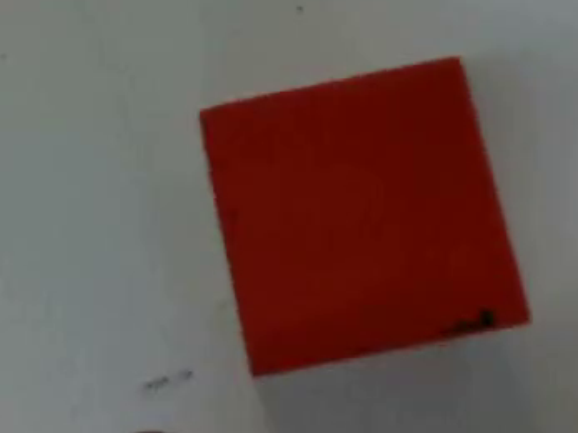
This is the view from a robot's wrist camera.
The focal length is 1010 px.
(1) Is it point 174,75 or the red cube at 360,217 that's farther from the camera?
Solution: point 174,75
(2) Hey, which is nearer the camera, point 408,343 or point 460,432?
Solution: point 408,343
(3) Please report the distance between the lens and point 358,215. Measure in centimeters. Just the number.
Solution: 17.6
